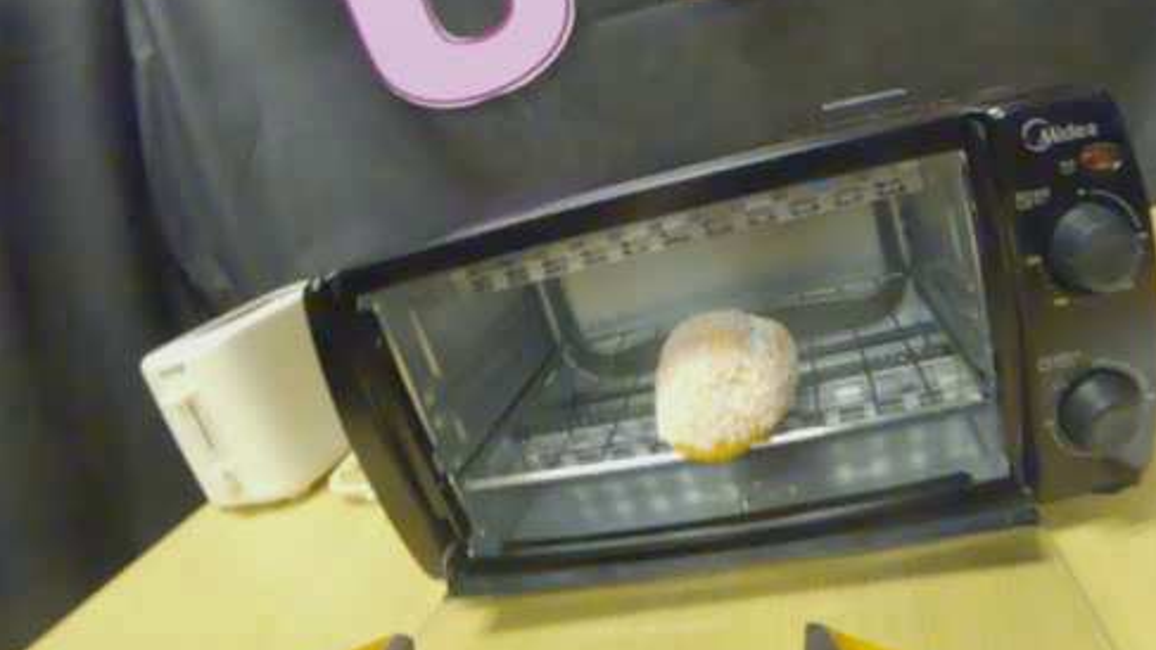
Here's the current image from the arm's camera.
Which would be the incorrect pick if the instruction was 'take the one on the right in this view', the round sugared bun or the white toaster?
=> the white toaster
To approach the round sugared bun from the side away from the white toaster, do I come in from the right or left, in the camera view?
=> right
Suppose you list the objects from nearest to farthest relative to the camera. Is the white toaster listed later than the round sugared bun?
=> yes
If the camera fired its flash, would the white toaster catch less of that light than the round sugared bun?
=> yes
